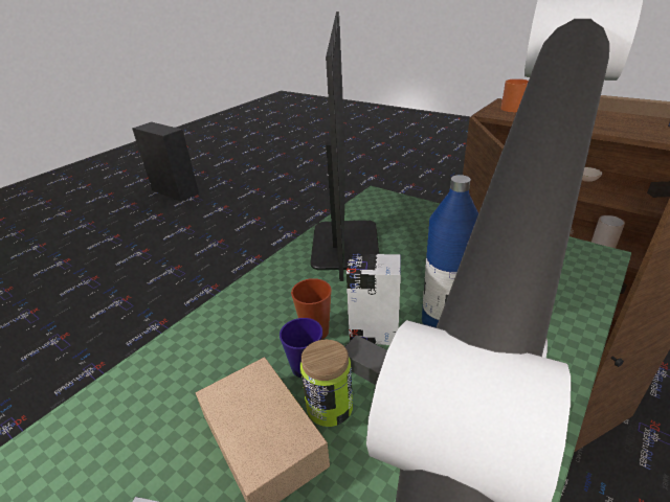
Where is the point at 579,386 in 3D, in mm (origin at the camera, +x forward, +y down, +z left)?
(714, 227, -410)

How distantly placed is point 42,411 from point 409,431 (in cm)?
218.2

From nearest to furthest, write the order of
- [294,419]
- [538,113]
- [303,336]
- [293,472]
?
[538,113]
[293,472]
[294,419]
[303,336]

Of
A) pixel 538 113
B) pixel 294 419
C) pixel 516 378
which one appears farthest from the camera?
pixel 294 419

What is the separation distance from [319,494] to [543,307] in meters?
0.478

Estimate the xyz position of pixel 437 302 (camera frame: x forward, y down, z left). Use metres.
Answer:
(0.787, 0.096, -0.189)

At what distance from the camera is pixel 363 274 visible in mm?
725

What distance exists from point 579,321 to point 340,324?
47.0 centimetres

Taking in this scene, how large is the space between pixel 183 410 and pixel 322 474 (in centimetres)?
26.4

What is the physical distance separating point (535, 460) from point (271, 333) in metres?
0.703

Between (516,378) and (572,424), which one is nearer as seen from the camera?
(516,378)

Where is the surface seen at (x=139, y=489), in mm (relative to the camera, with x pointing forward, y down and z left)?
(611, 343, 280)

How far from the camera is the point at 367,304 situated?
76.2 cm

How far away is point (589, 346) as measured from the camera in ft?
2.569

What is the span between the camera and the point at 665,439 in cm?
159.3

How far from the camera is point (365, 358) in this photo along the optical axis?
74.3 cm

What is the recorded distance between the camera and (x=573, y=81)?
35.2 centimetres

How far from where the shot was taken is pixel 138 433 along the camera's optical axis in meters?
0.686

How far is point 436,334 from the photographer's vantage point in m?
0.245

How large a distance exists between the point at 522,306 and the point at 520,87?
1460 mm

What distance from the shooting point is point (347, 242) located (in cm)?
110.2
